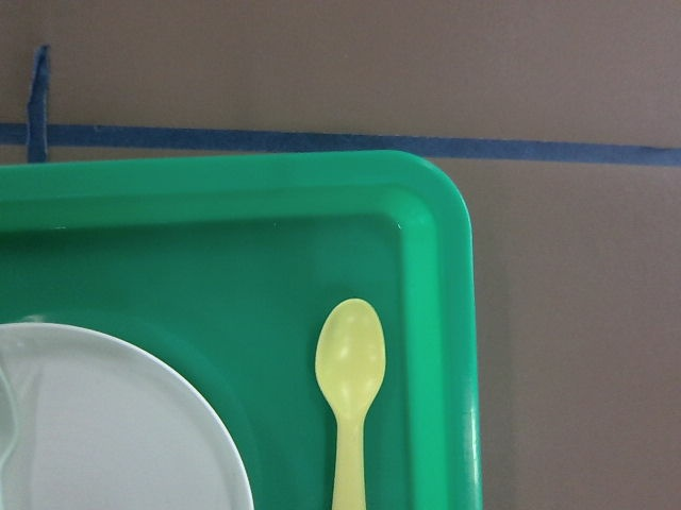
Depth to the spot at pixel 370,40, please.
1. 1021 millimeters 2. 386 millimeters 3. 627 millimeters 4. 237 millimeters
4
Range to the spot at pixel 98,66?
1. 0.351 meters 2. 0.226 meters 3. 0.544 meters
2
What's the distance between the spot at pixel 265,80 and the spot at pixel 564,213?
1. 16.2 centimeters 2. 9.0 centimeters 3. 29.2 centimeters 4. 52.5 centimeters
1
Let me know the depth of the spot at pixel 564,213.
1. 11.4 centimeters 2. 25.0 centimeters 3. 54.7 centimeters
2
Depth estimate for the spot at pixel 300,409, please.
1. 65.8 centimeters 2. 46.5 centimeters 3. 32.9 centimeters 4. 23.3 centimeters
4
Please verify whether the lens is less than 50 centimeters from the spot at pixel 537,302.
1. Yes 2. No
1
